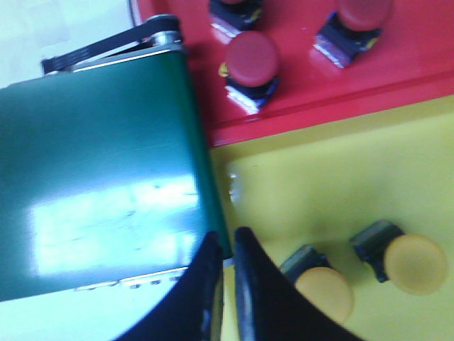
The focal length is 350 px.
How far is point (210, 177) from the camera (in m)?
0.243
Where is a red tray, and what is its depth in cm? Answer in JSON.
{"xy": [407, 69], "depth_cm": 30.1}
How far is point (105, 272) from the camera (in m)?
0.239
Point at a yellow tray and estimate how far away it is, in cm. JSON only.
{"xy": [313, 185], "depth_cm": 30.2}
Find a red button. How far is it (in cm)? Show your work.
Location: (251, 55)
Edge pixels: (252, 31), (252, 87)
Size in pixels = 87 − 31 = 56 px
Actual size ≈ 3.7 cm
Depth = focal length × actual size / size in pixels = 350 × 3.7 / 56 = 23.1 cm
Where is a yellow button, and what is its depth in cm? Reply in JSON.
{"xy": [322, 285], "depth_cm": 22.5}
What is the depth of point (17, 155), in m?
0.246
